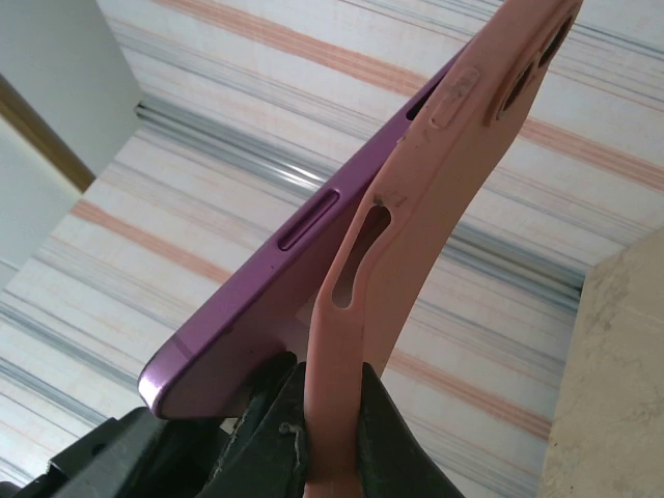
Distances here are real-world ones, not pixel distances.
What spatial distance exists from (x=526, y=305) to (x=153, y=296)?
68.0 centimetres

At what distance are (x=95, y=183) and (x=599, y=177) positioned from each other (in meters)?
0.88

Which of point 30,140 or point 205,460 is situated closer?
point 205,460

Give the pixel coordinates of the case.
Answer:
(415,208)

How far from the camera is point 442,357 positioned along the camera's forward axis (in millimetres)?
705

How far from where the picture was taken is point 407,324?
0.73m

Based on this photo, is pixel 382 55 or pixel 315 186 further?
pixel 315 186

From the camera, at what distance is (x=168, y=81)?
2.573 ft

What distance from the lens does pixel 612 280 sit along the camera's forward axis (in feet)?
2.01

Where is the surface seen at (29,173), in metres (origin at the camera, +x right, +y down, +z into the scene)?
(-1.407, -0.341, 1.899)

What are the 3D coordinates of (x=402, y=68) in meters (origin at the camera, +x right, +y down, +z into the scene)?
(0.093, -0.229, 0.524)

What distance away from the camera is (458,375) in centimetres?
69.3

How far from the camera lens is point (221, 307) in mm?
106

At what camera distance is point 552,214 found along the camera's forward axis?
63.0 centimetres

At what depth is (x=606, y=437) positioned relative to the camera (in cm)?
48.2

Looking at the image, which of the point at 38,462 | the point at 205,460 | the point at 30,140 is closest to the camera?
the point at 205,460

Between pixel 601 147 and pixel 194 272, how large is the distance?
661 millimetres

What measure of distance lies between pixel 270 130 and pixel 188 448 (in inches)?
27.38

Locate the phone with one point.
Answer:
[289, 292]
